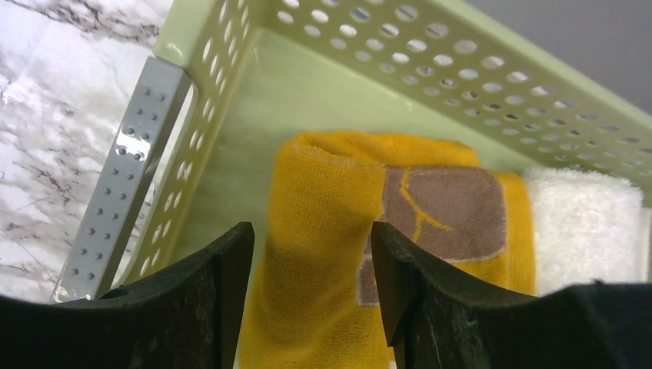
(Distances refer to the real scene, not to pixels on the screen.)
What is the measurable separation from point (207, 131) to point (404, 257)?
0.113 meters

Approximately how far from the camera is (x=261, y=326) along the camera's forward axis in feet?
0.505

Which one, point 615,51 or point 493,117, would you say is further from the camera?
point 615,51

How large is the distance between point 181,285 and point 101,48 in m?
0.151

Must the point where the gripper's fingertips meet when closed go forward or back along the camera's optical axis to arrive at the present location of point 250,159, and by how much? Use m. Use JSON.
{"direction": "forward", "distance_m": 0.035}

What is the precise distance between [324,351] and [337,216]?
2.47 inches

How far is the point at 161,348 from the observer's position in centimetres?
6.5

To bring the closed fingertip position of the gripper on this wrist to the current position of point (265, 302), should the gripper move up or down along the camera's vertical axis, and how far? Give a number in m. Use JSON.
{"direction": "down", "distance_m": 0.035}

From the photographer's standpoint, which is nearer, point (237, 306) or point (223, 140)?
point (237, 306)

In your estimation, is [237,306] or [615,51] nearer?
[237,306]

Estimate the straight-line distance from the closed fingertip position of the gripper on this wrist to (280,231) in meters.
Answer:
0.016

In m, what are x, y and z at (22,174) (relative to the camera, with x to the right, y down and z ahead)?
(-0.149, -0.006, 0.160)

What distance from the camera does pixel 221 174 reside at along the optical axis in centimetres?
18.0

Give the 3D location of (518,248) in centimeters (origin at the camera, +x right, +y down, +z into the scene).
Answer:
(10.3, 3.3, 17.8)

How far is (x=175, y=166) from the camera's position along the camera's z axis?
0.437 feet

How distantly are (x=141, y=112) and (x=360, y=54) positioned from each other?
11.7cm

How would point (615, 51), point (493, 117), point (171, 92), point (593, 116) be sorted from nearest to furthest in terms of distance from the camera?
point (171, 92)
point (593, 116)
point (493, 117)
point (615, 51)

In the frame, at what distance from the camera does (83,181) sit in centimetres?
16.7

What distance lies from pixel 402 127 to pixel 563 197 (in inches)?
3.89

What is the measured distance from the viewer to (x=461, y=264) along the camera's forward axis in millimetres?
175

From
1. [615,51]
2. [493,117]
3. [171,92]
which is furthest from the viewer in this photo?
[615,51]

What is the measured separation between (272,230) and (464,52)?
0.116 meters

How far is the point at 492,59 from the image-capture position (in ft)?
0.463

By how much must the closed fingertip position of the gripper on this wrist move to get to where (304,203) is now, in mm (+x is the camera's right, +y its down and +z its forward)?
(-4, -11, 2)

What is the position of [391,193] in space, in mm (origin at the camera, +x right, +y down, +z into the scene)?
(32, 3, 171)

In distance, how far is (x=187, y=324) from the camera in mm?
77

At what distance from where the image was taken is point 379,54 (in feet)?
0.553
